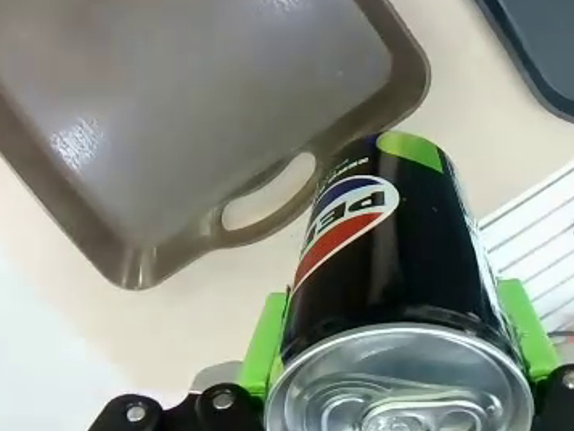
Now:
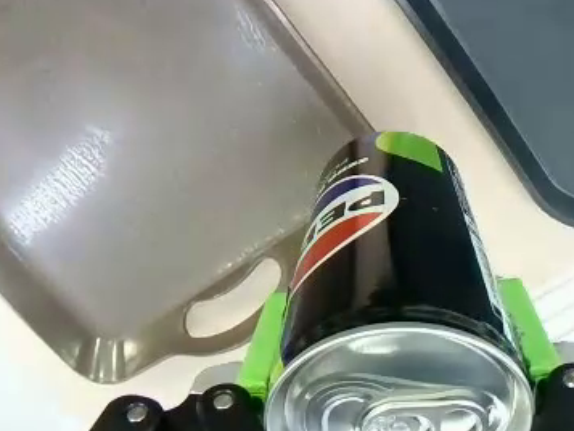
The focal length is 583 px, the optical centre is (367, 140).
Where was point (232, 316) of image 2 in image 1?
[266, 208]
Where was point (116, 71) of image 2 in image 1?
out of view
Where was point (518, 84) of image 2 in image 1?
out of view
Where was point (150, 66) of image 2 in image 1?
out of view
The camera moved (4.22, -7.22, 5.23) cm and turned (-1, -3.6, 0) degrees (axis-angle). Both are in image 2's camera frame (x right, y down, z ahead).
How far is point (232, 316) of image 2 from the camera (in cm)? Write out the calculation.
In image 1: (266, 208)
Lens distortion: too large to triangulate
Depth: about 36.0 cm
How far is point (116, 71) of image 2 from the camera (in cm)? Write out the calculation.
In image 1: out of view, so can't triangulate
Depth: about 31.3 cm
